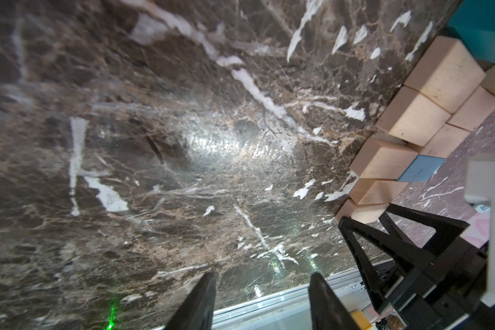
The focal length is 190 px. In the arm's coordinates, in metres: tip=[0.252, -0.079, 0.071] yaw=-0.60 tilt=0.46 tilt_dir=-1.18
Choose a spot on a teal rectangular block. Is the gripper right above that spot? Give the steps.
Teal rectangular block: pixel (491, 22)
Where the gripper would land: (229, 194)
Offset right in the image ≈ 0.148 m
Offset up in the image ≈ 0.089 m
Image right, in the arm's axes = (cos(yaw), sin(yaw)) = (cos(-0.60), sin(-0.60)) = (0.825, -0.565)
Image up, in the arm's axes = (-sin(yaw), cos(yaw)) = (0.565, 0.825)
Move = offset right × image right + offset up × image up = 0.148 × (0.825, -0.565) + 0.089 × (0.565, 0.825) = (0.172, -0.010) m
New position = tip + move = (0.252, -0.079) + (0.172, -0.010) = (0.424, -0.089) m
Distance to move = √(0.172² + (-0.010)²) = 0.172 m
Lined up (within 0.02 m)? 0.172 ≥ 0.02, so no
